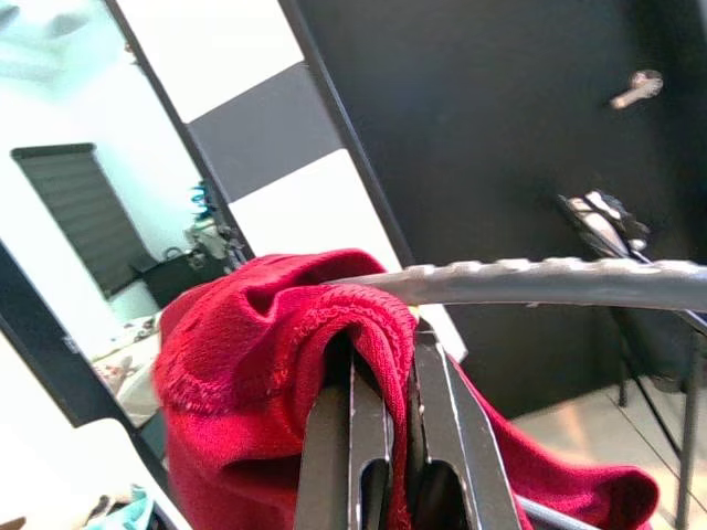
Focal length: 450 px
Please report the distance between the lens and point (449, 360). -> ~0.081 meters.
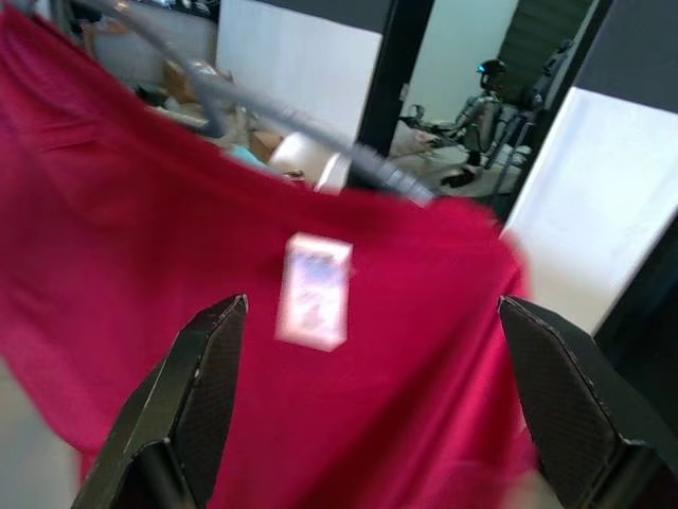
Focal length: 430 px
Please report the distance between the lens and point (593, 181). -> ~0.896 meters.
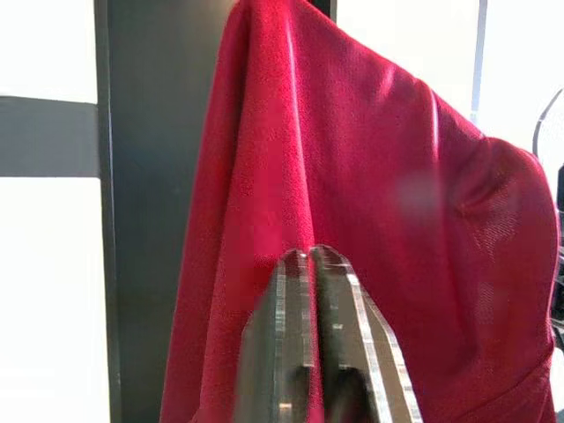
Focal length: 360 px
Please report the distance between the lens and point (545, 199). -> ~0.161 meters.
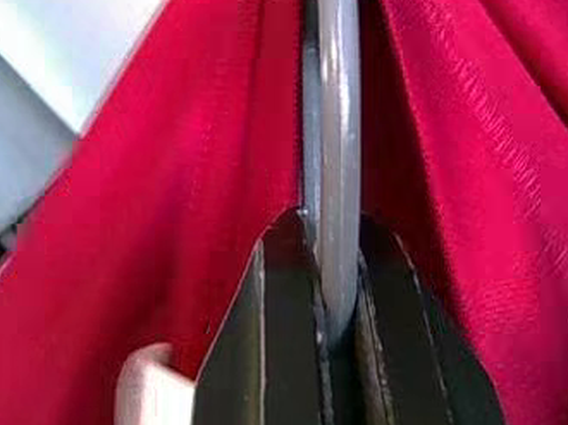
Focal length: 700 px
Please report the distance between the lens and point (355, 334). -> ~0.081 meters.
